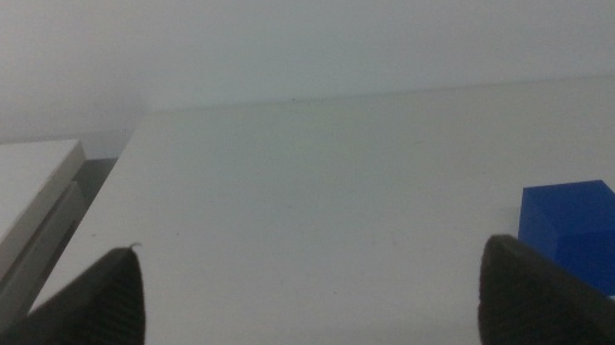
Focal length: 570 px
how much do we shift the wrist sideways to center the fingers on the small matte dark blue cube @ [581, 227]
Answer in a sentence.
To line the gripper up with the small matte dark blue cube @ [581, 227], it needs to move 15.7 cm right.
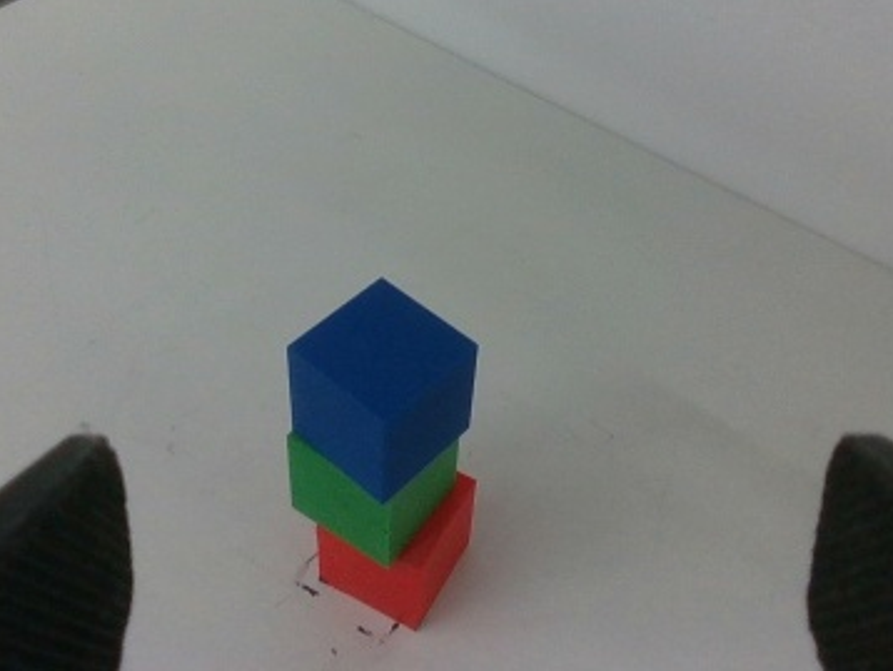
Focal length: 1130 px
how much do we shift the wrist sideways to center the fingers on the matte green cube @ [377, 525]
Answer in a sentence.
To line the gripper up with the matte green cube @ [377, 525], it needs to move 2.2 cm left.
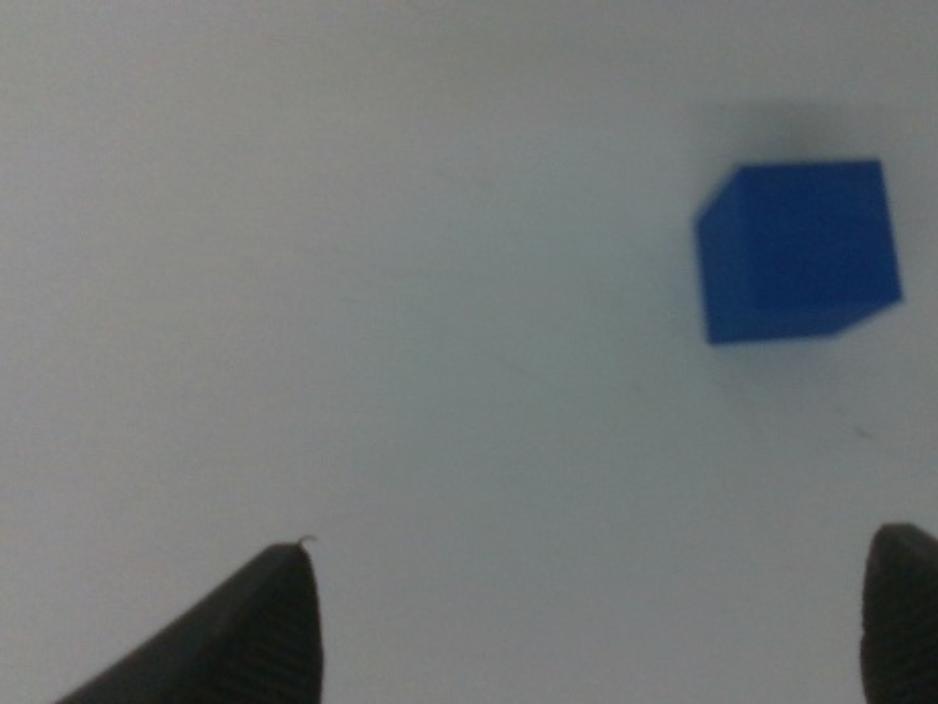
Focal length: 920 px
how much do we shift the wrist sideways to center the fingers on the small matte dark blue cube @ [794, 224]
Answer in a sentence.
To line the gripper up with the small matte dark blue cube @ [794, 224], it needs to move 7.4 cm right.
